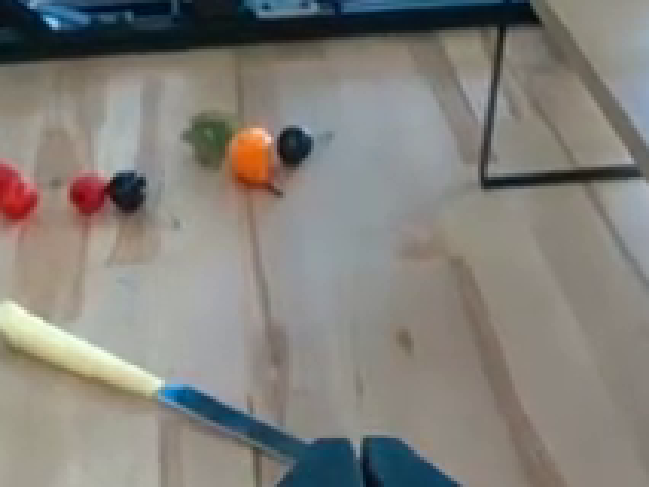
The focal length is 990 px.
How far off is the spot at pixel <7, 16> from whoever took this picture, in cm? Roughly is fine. Approximately 78 cm.
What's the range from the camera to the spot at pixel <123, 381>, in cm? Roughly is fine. Approximately 48 cm.
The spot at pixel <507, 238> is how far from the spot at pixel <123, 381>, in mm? Approximately 241 mm.
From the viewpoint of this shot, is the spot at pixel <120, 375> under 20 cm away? No.
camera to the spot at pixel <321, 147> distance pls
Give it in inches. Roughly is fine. Approximately 27 in.
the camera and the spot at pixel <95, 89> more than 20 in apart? Yes.
